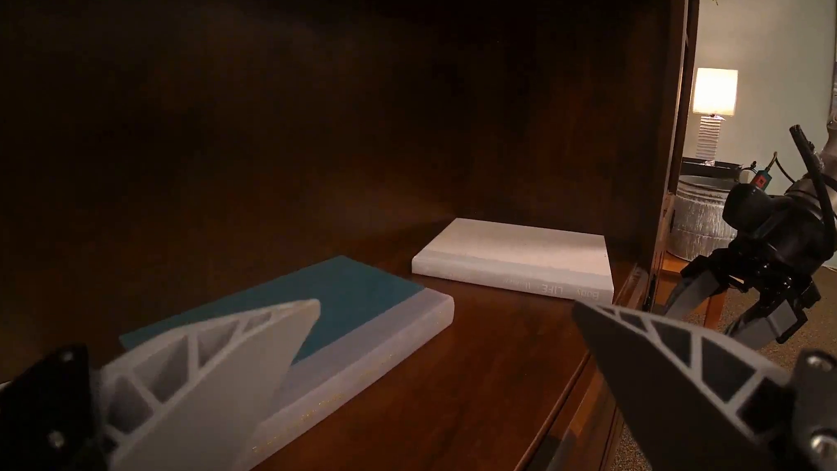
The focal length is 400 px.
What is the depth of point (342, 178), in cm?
45.8
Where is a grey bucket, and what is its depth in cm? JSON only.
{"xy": [698, 228], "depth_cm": 130.8}
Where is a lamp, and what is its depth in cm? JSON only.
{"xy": [713, 83], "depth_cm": 236.5}
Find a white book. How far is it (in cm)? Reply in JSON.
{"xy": [512, 256], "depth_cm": 51.1}
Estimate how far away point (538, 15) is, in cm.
59.7
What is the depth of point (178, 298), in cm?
32.0
